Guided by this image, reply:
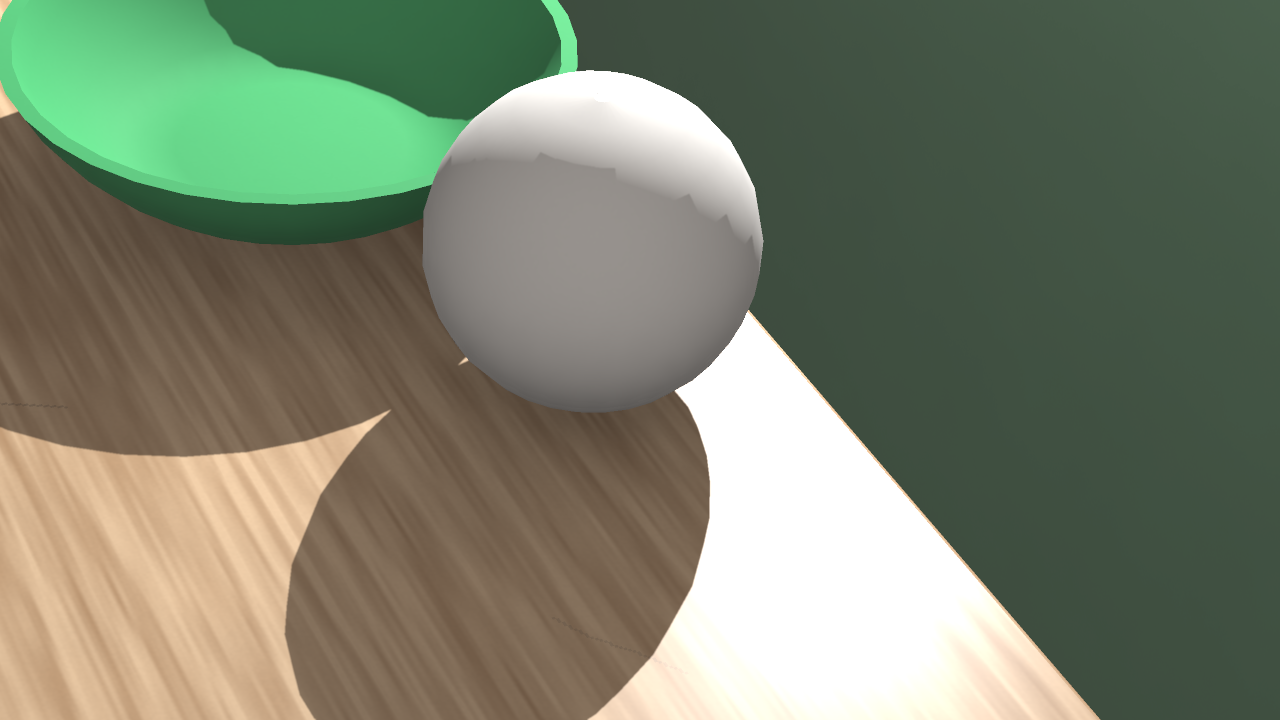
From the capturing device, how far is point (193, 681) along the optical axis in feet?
1.284

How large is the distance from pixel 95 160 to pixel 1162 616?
53.6 centimetres

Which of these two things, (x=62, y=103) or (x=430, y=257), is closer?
(x=430, y=257)

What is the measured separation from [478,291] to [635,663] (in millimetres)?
65

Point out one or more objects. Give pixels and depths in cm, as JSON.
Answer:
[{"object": "ball", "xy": [592, 241], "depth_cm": 41.0}]

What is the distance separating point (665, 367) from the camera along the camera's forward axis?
424 mm

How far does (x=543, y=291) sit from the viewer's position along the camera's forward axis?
413mm

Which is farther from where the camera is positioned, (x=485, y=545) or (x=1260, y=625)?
(x=1260, y=625)

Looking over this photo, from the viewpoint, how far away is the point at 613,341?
416 mm

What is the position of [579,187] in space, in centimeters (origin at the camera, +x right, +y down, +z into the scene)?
(-0.9, -2.7, 41.1)

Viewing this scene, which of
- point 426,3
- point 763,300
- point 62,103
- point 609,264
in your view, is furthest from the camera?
point 763,300

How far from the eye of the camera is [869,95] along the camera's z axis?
0.993m

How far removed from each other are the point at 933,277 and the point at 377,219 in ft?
1.797

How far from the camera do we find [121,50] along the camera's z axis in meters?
0.508

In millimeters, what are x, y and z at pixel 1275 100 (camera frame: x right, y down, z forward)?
(188, -77, 779)

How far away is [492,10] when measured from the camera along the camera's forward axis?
51.4 cm

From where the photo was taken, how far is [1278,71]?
77.4cm

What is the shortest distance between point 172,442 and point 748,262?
0.100m
